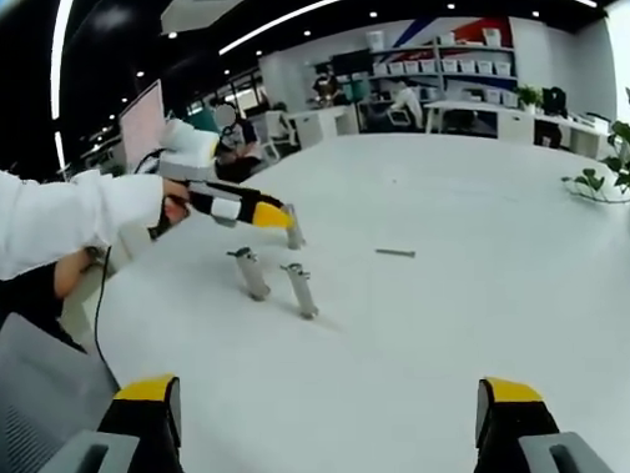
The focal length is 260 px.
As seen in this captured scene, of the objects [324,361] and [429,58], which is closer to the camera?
[324,361]

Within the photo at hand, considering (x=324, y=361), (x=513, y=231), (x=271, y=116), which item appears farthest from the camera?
(x=271, y=116)

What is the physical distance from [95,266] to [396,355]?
3.76 m

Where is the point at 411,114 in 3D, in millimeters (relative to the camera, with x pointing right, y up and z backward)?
(1524, 2004, -3765)

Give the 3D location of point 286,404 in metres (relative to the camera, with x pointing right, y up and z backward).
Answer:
(-0.024, -0.136, -0.183)

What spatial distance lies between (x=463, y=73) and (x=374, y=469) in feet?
18.02

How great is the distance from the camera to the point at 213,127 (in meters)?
1.79

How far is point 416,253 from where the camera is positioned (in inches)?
12.58

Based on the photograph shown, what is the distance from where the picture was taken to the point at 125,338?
11.34 inches

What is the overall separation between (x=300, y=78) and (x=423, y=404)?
629.7cm

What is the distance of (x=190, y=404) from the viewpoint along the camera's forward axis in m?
0.19

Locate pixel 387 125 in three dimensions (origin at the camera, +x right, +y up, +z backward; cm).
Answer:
(117.3, 184.7, -399.0)

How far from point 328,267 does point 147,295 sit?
0.997 feet

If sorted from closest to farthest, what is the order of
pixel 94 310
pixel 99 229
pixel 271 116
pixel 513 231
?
pixel 99 229 < pixel 513 231 < pixel 94 310 < pixel 271 116

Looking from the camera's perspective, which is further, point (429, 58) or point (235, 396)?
point (429, 58)

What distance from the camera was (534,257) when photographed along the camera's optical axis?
10.14 inches

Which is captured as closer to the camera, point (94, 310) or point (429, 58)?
point (94, 310)

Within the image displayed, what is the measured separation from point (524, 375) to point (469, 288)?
4.59 inches

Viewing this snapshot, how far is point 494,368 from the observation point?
0.534 ft

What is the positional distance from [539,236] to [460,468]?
33.8 centimetres

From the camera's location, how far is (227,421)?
175mm

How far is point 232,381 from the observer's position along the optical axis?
0.694 ft

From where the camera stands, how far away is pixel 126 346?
274 millimetres
